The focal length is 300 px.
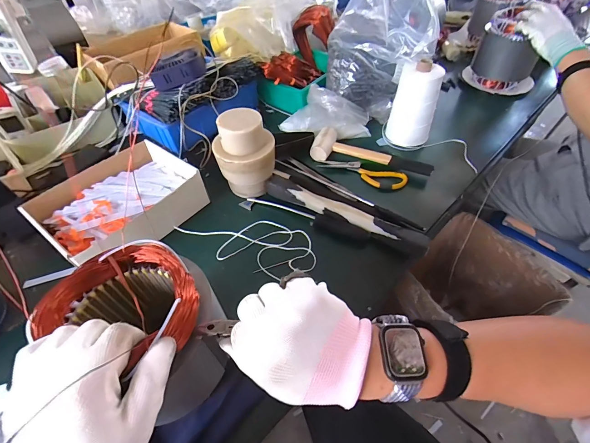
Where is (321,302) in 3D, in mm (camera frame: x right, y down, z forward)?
(21, 63, 227)

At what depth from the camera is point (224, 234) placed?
548 mm

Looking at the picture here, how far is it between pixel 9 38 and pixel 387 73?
32.37 inches

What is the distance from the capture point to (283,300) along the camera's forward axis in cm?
23.8

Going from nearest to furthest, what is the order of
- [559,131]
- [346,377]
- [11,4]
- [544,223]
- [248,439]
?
1. [346,377]
2. [248,439]
3. [11,4]
4. [544,223]
5. [559,131]

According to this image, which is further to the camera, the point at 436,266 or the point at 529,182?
the point at 436,266

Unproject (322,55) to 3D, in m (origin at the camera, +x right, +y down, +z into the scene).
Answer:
(0.085, -0.506, 0.917)

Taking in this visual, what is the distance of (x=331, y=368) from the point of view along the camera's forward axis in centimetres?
21.8

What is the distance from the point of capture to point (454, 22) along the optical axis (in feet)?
4.46

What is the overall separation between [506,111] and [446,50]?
380mm

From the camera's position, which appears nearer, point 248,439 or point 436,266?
point 248,439

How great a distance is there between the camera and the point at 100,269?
315 millimetres

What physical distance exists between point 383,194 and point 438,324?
0.39 m

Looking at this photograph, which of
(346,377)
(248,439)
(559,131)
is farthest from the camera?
(559,131)

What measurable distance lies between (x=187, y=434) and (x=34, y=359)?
0.20 m

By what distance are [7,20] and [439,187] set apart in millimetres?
940

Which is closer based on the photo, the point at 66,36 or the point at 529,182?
the point at 529,182

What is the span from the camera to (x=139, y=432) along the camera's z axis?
214 millimetres

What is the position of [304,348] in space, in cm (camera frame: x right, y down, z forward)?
(0.7, 9.2, 21.1)

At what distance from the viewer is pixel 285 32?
2.966 ft

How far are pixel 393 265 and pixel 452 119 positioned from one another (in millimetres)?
662

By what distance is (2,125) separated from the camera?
0.62 meters

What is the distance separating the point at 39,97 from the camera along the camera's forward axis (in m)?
0.70
